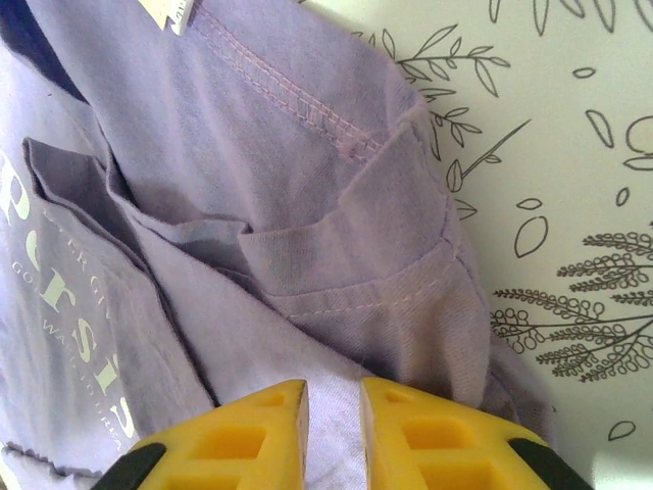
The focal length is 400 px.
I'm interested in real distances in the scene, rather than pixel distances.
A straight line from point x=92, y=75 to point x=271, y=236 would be 85mm long.
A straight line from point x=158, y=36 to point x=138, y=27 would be 10mm long.
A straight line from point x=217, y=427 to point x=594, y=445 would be 73mm long.
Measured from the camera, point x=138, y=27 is 118mm away.
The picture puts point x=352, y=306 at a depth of 91mm.
